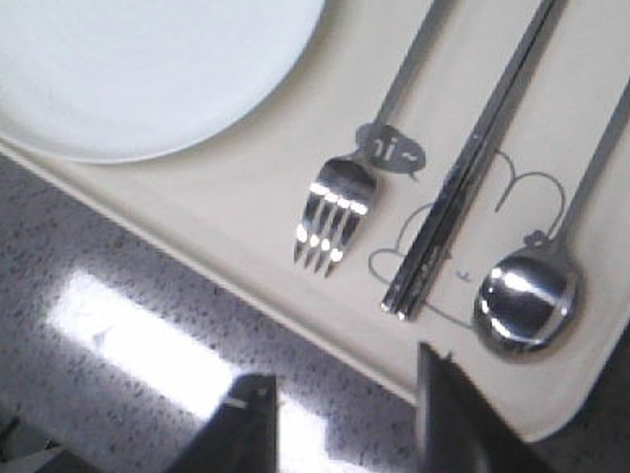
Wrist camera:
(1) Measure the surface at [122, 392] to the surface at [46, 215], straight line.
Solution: 8.4 cm
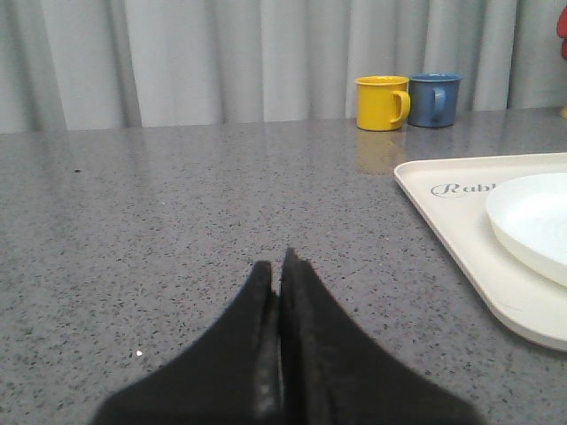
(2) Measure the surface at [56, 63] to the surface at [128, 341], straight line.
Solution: 55.6 cm
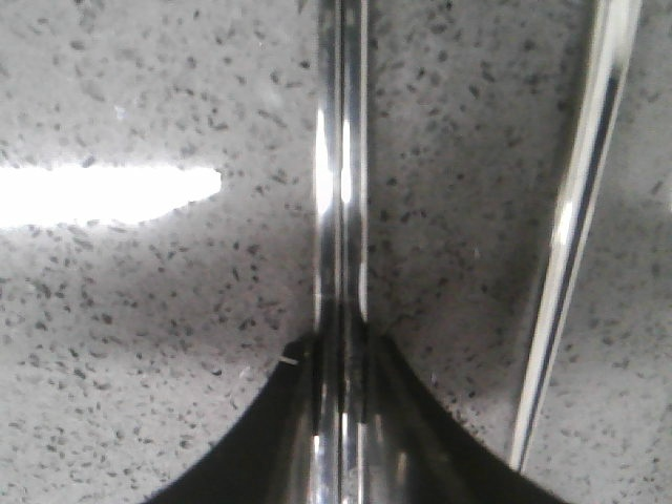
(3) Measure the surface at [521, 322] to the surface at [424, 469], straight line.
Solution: 6.8 cm
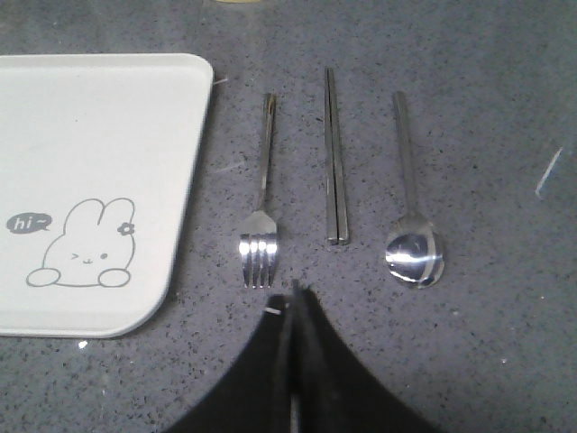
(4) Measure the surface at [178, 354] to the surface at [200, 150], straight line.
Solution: 16.1 cm
